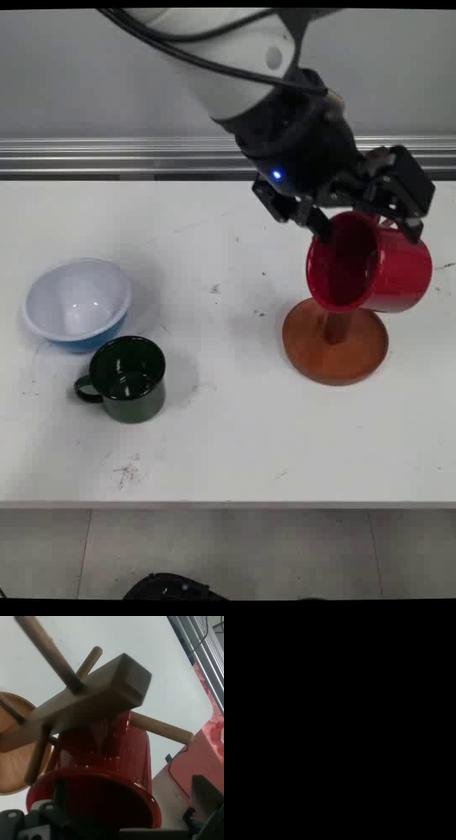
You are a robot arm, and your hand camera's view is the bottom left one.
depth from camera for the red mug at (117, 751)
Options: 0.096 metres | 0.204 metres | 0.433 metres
0.204 metres
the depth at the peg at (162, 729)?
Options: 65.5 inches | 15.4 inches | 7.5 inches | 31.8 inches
7.5 inches
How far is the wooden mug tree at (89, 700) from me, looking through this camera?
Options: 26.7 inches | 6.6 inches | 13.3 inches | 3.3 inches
6.6 inches
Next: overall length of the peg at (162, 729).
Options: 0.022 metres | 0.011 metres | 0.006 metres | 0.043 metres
0.043 metres
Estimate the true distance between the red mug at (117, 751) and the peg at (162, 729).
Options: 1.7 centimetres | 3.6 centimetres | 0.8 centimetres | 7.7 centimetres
3.6 centimetres
